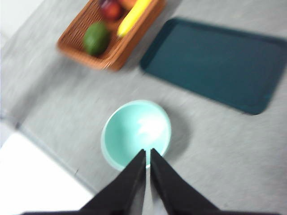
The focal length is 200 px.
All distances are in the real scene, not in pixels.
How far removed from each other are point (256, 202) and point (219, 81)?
0.672 ft

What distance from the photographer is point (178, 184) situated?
8.1 centimetres

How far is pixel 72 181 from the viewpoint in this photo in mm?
395

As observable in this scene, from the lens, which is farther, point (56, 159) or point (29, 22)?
point (29, 22)

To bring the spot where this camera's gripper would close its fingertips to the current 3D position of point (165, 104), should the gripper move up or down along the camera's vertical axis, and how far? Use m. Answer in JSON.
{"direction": "up", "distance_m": 0.033}

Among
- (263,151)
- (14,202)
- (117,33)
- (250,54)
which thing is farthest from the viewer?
(117,33)

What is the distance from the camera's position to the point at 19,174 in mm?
445

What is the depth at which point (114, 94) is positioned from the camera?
451 mm

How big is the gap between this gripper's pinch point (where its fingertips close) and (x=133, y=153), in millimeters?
254

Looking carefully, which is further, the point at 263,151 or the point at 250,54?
the point at 250,54

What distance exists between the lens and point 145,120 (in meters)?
0.387

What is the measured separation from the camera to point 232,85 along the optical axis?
36.6cm

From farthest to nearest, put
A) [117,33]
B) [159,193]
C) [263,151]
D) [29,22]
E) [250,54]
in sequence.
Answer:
1. [29,22]
2. [117,33]
3. [250,54]
4. [263,151]
5. [159,193]

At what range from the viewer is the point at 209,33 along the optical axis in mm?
431

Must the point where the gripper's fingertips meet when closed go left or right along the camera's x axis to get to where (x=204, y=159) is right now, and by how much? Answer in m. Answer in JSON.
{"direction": "right", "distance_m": 0.094}

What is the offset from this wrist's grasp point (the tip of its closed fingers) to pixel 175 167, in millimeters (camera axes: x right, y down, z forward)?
(47, 72, 220)

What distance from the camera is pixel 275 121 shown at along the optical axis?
0.321 meters

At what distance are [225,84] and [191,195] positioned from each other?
0.332 meters

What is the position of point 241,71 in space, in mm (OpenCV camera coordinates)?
(173, -66, 372)

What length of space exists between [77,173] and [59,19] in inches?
19.71

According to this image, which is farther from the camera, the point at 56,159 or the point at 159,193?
the point at 56,159

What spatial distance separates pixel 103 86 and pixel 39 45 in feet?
1.017

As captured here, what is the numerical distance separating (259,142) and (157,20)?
0.361 m

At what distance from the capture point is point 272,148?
0.307 m

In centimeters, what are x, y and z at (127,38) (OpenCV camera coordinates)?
(-4.0, -14.1, 41.9)

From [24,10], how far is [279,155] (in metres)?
0.869

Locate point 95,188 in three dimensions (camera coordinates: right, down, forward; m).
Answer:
(-0.095, 0.151, 0.375)
